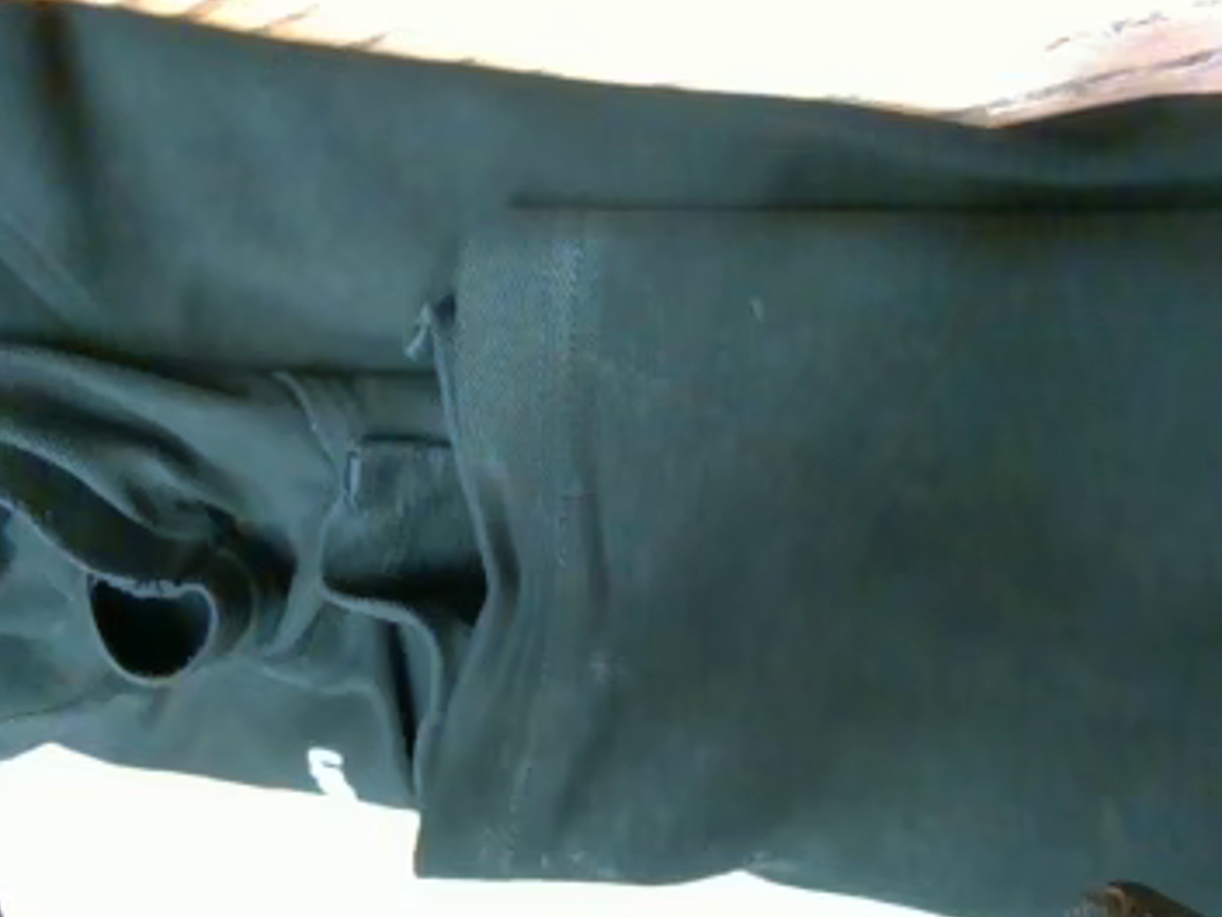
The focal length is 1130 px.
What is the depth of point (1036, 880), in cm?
21.8
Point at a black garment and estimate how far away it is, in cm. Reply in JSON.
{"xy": [939, 526], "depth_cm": 20.5}
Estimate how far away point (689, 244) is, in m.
0.199
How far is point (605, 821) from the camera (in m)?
0.235
